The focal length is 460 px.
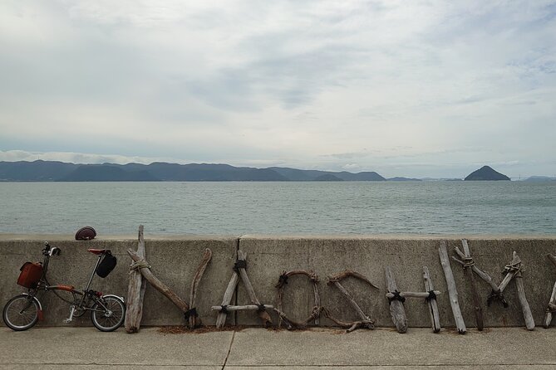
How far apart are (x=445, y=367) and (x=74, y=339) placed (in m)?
4.54

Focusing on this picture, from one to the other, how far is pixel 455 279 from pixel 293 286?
7.71ft

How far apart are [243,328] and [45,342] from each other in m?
2.54

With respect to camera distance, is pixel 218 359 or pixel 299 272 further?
pixel 299 272

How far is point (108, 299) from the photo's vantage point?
6.41m

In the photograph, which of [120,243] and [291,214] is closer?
[120,243]

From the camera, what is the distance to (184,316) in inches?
254

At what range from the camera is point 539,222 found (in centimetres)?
4897

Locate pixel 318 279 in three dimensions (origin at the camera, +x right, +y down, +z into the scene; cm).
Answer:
(59, 138, 673)

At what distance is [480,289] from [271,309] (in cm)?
302

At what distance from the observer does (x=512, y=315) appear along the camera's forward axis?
653 centimetres

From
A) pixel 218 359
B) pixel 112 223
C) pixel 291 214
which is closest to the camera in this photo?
pixel 218 359

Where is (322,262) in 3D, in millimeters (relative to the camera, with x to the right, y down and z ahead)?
(652, 1150, 6832)

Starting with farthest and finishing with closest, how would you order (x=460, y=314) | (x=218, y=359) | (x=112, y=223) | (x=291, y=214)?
(x=291, y=214), (x=112, y=223), (x=460, y=314), (x=218, y=359)

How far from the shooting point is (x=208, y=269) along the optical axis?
680cm

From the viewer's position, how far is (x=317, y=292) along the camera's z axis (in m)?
6.64

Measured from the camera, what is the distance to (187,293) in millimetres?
6750

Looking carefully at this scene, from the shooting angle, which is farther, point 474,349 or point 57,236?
point 57,236

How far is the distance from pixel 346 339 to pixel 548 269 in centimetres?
328

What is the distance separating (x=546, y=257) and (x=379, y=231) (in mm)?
36210

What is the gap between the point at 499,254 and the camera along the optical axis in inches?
269

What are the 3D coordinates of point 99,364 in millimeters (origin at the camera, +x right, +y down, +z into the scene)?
(-1975, 1989, 5102)

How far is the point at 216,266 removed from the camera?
6.82 meters
